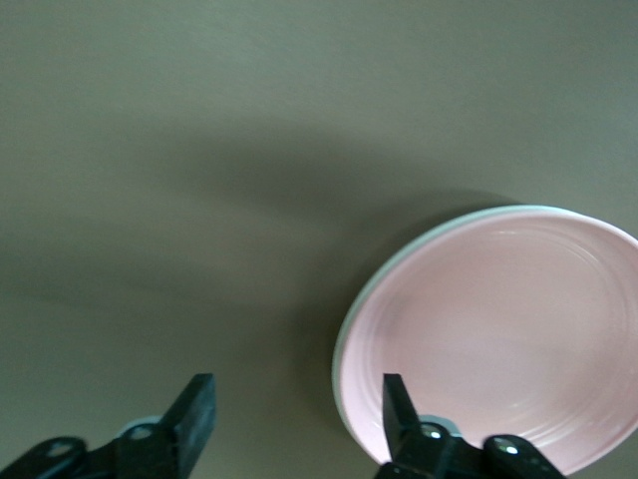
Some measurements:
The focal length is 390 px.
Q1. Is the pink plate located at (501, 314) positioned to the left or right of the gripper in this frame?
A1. right

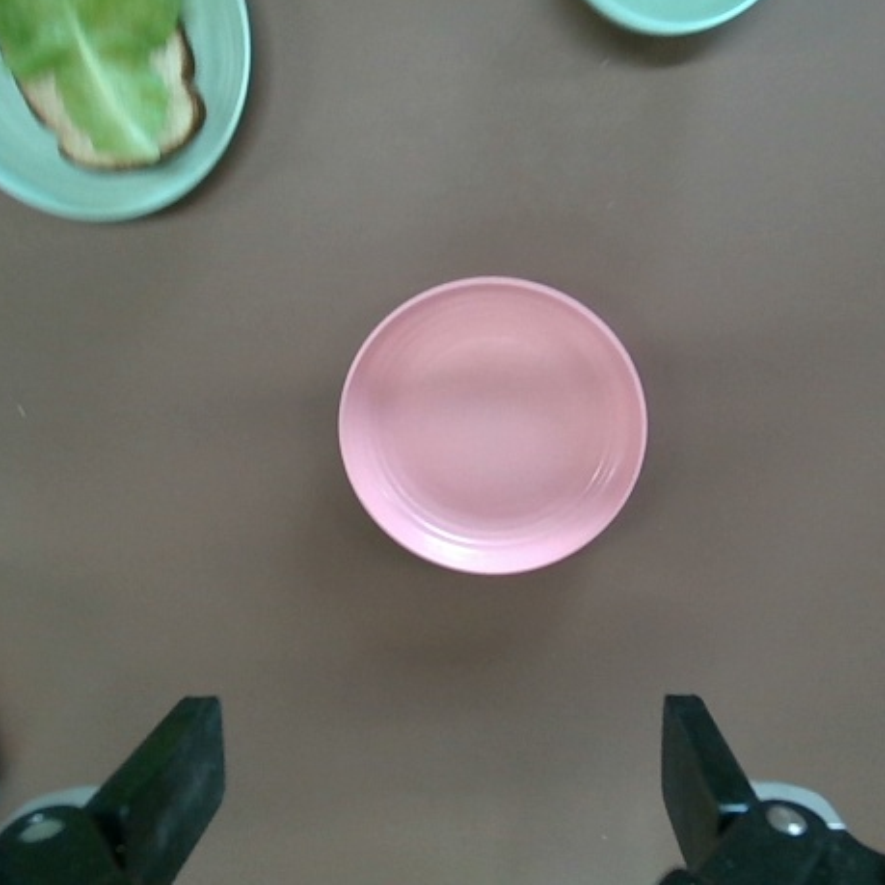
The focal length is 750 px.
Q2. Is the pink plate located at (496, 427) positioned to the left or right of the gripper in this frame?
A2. right

